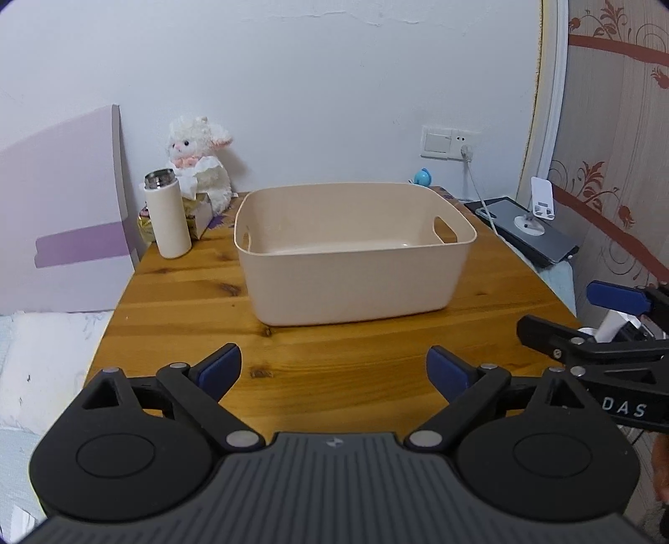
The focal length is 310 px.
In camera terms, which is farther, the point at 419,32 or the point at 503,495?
the point at 419,32

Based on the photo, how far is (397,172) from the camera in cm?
80.8

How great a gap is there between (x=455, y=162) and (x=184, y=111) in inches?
29.13

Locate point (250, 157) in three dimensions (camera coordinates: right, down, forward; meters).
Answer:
(-0.209, -0.285, 0.715)

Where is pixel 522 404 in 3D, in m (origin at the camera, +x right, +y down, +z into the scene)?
(0.061, 0.043, 0.082)

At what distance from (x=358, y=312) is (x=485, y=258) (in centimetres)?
30.9

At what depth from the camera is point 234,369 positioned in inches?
5.00

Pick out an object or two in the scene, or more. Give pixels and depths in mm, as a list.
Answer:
- white thermos [168,213]: 463 mm
- beige plastic basket [354,289]: 346 mm
- plush lamb [201,162]: 583 mm
- wooden table [187,310]: 404 mm

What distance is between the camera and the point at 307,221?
1.645 feet

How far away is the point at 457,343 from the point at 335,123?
58.6cm

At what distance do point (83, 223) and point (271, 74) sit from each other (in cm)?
59.7

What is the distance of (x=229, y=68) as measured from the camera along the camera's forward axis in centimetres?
57.3

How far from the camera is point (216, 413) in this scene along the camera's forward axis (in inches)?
2.72

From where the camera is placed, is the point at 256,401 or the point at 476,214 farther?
the point at 476,214

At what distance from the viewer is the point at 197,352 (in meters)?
0.35

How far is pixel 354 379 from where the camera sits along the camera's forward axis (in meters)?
0.33

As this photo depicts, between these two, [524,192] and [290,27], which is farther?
[524,192]

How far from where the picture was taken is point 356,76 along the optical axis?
2.096 feet
